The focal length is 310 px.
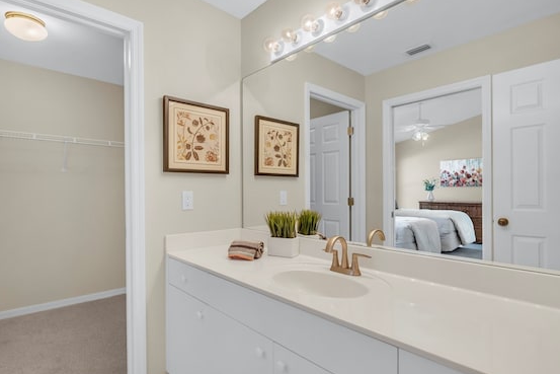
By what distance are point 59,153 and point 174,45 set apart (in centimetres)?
201

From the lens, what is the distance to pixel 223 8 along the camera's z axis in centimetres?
208

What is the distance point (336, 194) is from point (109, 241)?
2815mm

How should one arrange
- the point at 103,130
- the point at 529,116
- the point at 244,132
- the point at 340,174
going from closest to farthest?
the point at 529,116
the point at 340,174
the point at 244,132
the point at 103,130

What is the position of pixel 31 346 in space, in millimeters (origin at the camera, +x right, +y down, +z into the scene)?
(-1830, 1173, 2238)

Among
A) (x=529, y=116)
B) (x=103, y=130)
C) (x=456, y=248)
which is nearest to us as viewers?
(x=529, y=116)

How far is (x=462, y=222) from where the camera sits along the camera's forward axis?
1.16 m

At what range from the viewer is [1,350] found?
7.12 feet

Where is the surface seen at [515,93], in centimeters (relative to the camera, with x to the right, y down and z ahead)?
(77, -30, 104)

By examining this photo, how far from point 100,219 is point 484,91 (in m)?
3.50

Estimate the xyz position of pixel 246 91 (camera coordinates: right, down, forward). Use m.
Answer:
(-0.23, -0.65, 2.14)

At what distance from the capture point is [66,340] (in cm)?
234

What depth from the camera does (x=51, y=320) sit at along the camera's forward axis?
8.84 ft

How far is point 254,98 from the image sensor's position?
208 cm

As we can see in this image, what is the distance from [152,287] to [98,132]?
227 centimetres

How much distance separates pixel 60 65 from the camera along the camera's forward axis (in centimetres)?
293

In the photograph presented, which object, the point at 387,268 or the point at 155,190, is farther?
the point at 155,190

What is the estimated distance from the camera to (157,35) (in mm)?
1794

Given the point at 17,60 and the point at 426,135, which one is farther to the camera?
the point at 17,60

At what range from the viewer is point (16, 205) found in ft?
9.22

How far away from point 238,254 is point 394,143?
0.91 meters

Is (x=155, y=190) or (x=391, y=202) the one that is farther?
(x=155, y=190)

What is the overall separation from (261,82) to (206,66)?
0.37 metres
